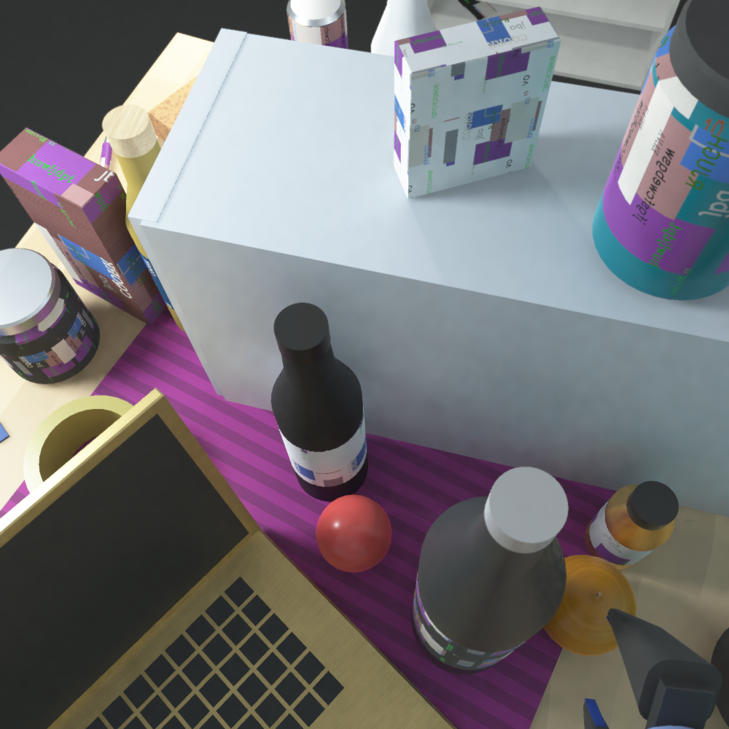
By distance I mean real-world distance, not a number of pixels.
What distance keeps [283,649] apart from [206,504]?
0.126 metres

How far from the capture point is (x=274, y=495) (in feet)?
1.975

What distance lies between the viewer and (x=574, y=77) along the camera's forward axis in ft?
5.465

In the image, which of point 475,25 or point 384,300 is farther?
point 384,300

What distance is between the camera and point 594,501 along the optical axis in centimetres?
59.1

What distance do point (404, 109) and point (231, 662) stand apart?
1.292ft

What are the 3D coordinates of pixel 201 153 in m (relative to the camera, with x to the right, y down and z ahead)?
(-0.098, -0.127, 0.447)

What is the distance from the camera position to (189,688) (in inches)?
20.73

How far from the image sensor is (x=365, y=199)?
1.401 ft

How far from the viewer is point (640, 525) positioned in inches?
19.35

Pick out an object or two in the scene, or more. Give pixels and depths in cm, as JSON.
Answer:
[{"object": "bottle", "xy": [490, 572], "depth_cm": 33.4}, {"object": "box", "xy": [82, 221], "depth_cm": 55.0}]

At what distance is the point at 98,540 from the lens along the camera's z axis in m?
0.438

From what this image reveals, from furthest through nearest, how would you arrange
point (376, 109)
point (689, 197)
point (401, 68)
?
point (376, 109), point (401, 68), point (689, 197)

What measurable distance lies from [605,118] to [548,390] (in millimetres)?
169

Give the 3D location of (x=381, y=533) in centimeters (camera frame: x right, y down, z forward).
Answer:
(1.2, 12.2, 53.8)

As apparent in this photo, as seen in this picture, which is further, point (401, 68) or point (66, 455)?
point (66, 455)

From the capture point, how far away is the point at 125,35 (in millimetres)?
1781

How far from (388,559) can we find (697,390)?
0.265m
